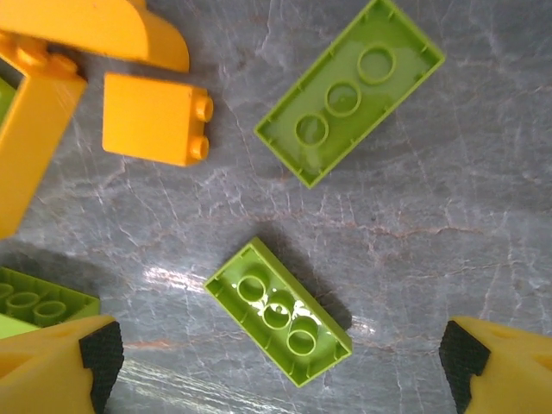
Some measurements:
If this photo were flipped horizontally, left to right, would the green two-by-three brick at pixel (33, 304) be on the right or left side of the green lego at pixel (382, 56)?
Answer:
right
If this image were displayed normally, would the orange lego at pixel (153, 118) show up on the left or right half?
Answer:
left
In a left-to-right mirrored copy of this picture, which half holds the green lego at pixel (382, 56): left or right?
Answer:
left
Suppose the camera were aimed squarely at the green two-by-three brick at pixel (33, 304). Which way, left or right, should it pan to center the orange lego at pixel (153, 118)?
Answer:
right
